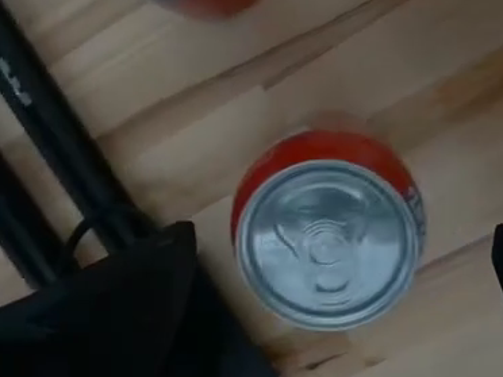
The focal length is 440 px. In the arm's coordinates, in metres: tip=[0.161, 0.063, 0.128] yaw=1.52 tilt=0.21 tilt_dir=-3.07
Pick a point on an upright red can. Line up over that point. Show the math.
Upright red can: at (326, 243)
Going straight down, the gripper lands at: (343, 218)
Error right in the picture ≈ -0.005 m
Error up in the picture ≈ -0.008 m
Picture right, in the arm's axes = (cos(yaw), sin(yaw)) = (cos(1.52), sin(1.52)) = (0.051, 0.999)
Picture up, in the arm's axes = (-sin(yaw), cos(yaw)) = (-0.999, 0.051)
Move = error right × picture right + error up × picture up = -0.005 × (0.051, 0.999) + (-0.008) × (-0.999, 0.051) = (0.008, -0.005) m
Goal = tip + move = (0.161, 0.063) + (0.008, -0.005) = (0.169, 0.058) m
Length of the move = √(0.008² + (-0.005)²) = 0.009 m
Lined up already (within 0.02 m)? 0.009 < 0.02, so yes
